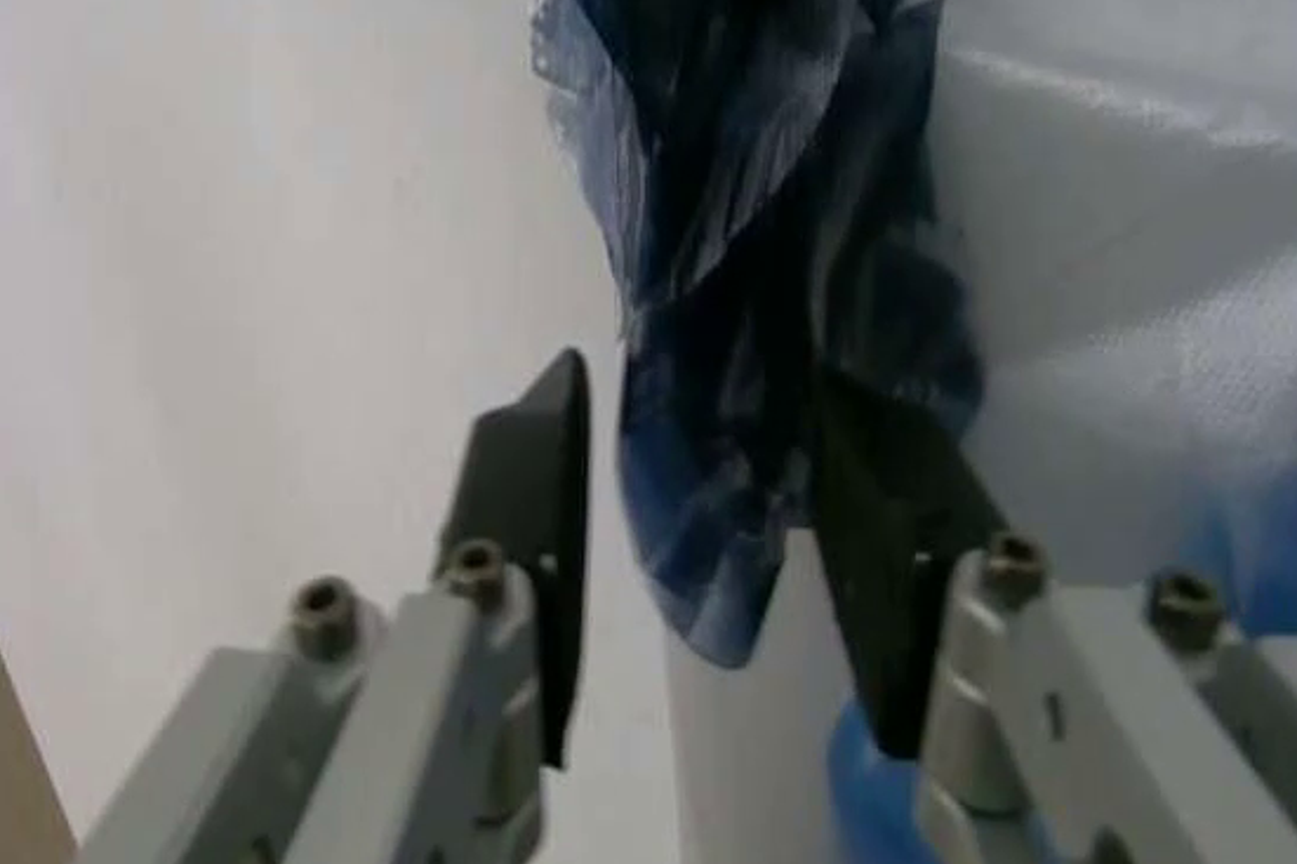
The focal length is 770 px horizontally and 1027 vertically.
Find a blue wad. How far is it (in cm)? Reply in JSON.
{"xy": [733, 38], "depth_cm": 10.3}
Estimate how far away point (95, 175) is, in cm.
31.3
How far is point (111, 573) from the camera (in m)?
0.422
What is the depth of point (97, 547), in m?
0.425
